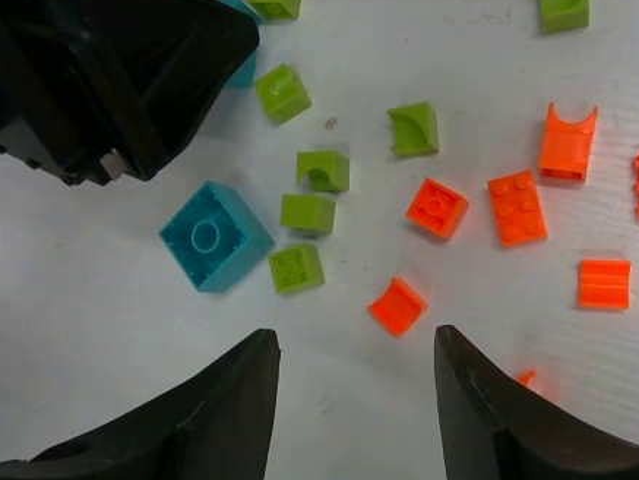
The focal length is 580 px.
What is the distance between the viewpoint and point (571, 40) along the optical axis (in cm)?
20.1

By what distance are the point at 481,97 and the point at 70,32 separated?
13.6cm

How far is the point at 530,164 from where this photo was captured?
20.3 cm

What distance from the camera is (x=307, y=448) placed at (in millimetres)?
229

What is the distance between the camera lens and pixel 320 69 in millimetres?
243

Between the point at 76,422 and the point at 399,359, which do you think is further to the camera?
the point at 76,422

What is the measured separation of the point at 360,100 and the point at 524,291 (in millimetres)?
99

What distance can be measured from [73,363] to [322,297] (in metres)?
0.133

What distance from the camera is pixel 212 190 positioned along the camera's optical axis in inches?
9.07

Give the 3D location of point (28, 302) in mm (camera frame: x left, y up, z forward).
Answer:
(144, -31, 300)

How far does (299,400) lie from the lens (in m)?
0.232

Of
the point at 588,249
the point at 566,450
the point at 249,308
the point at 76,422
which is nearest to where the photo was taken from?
the point at 566,450

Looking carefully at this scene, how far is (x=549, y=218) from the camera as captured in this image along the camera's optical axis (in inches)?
7.81

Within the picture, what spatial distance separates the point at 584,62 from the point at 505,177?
5.1 centimetres

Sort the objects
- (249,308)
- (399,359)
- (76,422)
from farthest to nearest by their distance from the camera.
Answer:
(76,422) → (249,308) → (399,359)

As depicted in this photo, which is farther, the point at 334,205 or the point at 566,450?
the point at 334,205

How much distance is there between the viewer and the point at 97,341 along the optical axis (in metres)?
0.279

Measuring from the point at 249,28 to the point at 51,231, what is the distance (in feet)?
0.479

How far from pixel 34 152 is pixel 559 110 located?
172 millimetres

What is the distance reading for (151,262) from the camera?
0.270 metres

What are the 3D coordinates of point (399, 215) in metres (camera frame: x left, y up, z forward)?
(-0.031, 0.009, 0.222)

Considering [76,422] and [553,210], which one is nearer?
[553,210]

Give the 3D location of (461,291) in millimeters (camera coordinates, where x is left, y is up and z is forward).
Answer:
(-52, -19, 209)
